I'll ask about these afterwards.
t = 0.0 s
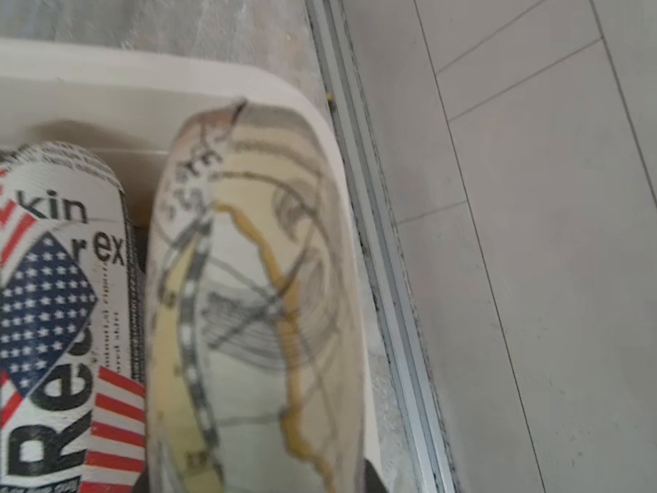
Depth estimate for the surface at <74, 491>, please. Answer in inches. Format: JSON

{"estimate_in": 5.6}

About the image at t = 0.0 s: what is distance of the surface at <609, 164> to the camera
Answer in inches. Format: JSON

{"estimate_in": 12.2}

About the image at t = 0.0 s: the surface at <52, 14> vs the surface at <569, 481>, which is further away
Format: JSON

{"estimate": "surface at <569, 481>"}

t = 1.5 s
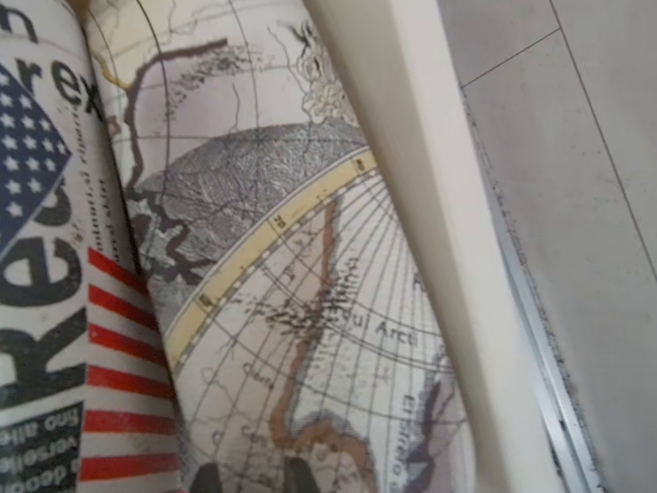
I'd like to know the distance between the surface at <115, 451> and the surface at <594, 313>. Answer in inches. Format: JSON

{"estimate_in": 13.7}

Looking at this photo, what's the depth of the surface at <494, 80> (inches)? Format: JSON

{"estimate_in": 14.3}

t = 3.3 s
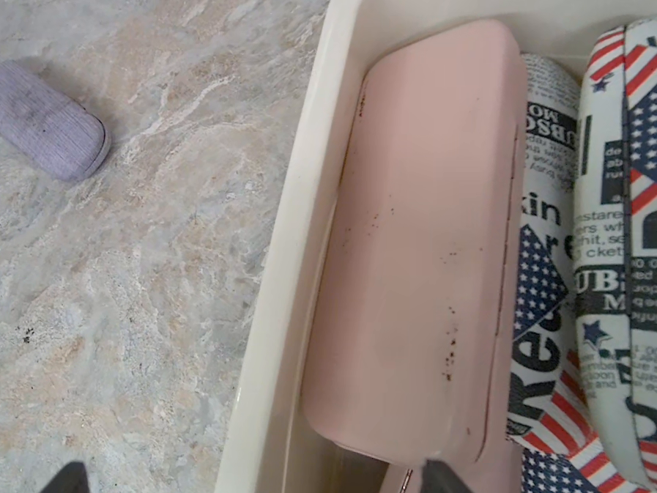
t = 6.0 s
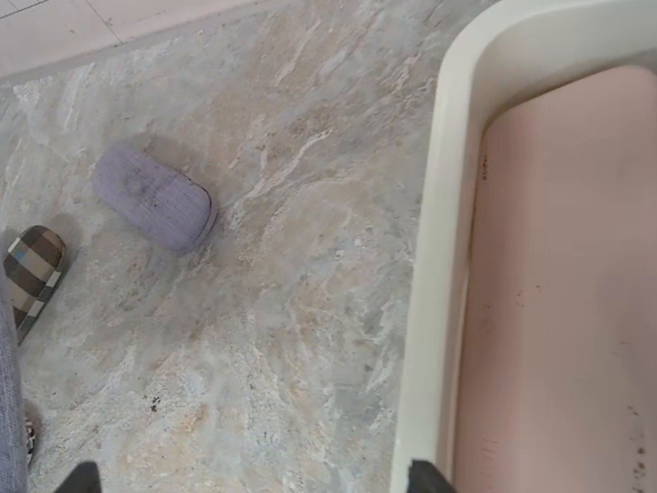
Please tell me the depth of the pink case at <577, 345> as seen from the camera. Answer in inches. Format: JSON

{"estimate_in": 7.1}

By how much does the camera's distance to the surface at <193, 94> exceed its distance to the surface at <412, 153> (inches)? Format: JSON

{"estimate_in": 4.1}

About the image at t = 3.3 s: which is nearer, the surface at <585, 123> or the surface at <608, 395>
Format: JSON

{"estimate": "surface at <608, 395>"}

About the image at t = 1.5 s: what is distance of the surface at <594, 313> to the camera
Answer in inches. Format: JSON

{"estimate_in": 14.6}

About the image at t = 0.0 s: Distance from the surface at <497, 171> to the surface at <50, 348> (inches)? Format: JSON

{"estimate_in": 12.5}

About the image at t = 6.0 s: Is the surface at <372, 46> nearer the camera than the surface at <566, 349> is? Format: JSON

{"estimate": false}

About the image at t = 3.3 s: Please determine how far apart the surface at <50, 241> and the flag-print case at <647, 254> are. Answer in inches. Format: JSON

{"estimate_in": 15.9}

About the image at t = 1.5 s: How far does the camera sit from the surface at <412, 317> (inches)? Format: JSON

{"estimate_in": 4.5}

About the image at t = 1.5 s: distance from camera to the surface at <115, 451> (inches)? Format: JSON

{"estimate_in": 3.9}

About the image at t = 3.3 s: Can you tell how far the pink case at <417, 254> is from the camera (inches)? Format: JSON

{"estimate_in": 7.4}

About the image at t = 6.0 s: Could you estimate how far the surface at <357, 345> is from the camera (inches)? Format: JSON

{"estimate_in": 14.7}

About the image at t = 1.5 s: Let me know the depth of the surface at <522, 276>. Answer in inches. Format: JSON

{"estimate_in": 15.9}

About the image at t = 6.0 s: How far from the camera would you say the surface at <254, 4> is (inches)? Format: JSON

{"estimate_in": 20.9}

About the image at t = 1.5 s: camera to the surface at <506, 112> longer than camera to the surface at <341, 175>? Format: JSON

{"estimate": true}

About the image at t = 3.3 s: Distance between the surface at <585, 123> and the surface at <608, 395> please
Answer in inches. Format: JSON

{"estimate_in": 3.6}

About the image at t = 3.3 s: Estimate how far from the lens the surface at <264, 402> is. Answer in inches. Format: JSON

{"estimate_in": 6.6}

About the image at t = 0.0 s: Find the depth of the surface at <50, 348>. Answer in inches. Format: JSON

{"estimate_in": 5.6}

